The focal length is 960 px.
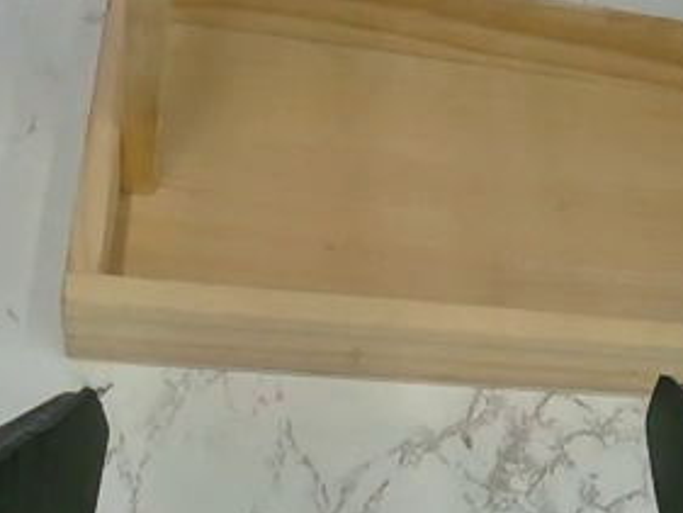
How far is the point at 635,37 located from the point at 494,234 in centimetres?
16.6

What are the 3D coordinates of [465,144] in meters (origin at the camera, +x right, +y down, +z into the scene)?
(0.072, -0.064, 0.553)

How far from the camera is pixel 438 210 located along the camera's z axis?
1.719 ft

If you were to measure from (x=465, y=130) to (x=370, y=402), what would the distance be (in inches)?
7.39

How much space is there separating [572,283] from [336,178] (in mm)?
140

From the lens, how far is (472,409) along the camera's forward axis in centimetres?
46.5

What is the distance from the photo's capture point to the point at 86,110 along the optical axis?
0.523 m

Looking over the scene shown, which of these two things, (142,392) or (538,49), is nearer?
(142,392)

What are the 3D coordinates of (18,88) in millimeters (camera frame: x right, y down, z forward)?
(-173, -90, 521)

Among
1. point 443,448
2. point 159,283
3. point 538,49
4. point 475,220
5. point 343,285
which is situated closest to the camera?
point 159,283

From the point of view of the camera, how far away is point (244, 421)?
43.9cm

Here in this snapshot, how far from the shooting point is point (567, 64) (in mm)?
595

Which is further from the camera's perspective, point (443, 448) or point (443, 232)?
point (443, 232)

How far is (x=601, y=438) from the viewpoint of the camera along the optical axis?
469 mm

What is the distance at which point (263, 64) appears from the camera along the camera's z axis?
0.558 meters

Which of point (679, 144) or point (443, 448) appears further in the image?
point (679, 144)

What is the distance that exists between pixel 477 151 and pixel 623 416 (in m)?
0.173

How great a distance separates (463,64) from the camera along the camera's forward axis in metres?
0.590

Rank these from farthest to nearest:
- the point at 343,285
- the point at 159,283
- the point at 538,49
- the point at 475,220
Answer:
the point at 538,49
the point at 475,220
the point at 343,285
the point at 159,283

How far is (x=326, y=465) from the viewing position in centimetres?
43.4

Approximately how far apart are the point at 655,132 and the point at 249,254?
10.88 inches

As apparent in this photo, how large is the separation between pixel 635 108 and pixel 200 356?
33.0 centimetres

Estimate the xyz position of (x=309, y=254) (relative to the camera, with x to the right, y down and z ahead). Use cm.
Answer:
(-1.6, -0.1, 49.1)
